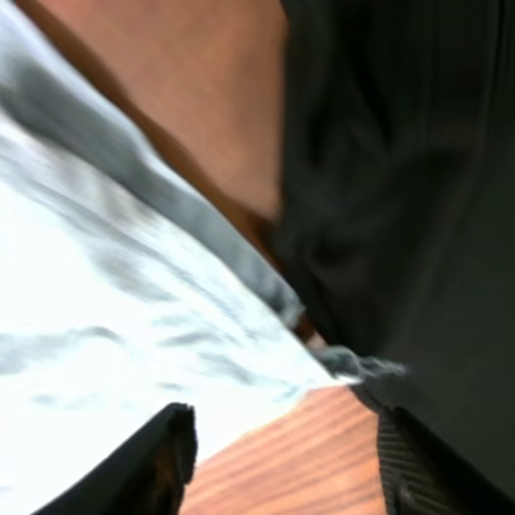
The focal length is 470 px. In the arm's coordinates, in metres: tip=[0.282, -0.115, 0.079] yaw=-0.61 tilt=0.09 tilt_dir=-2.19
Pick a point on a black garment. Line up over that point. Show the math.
Black garment: pixel (511, 242)
Where the gripper would land: (287, 240)
Error right in the image ≈ 0.085 m
Error up in the image ≈ -0.004 m
Image right, in the arm's axes = (cos(yaw), sin(yaw)) = (cos(-0.61), sin(-0.61)) = (0.820, -0.573)
Image up, in the arm's axes = (-sin(yaw), cos(yaw)) = (0.573, 0.820)
Move = error right × image right + error up × image up = 0.085 × (0.820, -0.573) + (-0.004) × (0.573, 0.820) = (0.067, -0.052) m
New position = tip + move = (0.282, -0.115) + (0.067, -0.052) = (0.349, -0.167) m
Distance to move = √(0.067² + (-0.052)²) = 0.085 m
Lined up before moving (within 0.02 m)? 0.085 ≥ 0.02, so no
